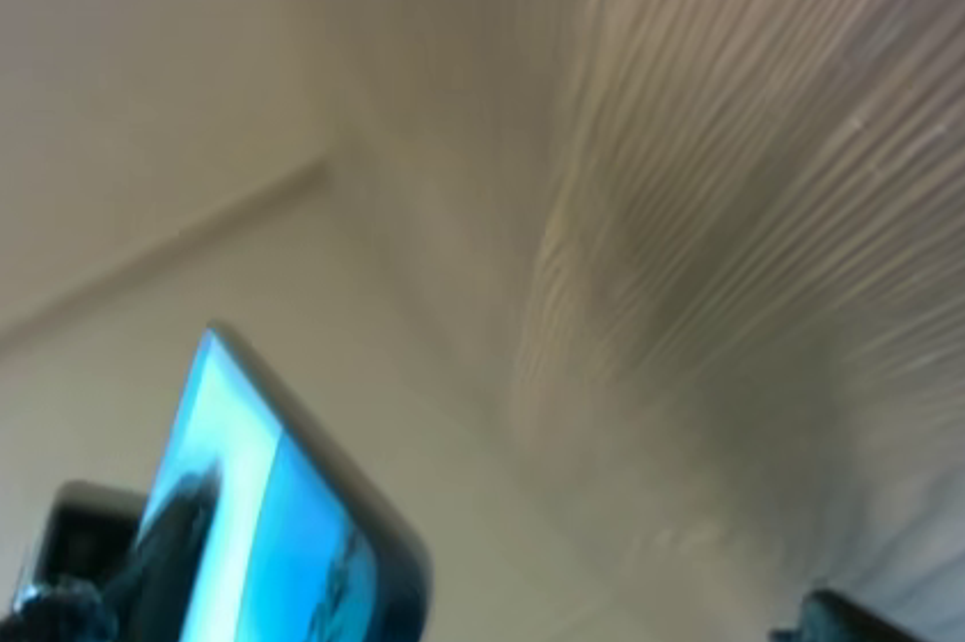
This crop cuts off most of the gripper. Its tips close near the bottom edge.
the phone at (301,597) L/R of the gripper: left
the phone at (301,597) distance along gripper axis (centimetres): 3
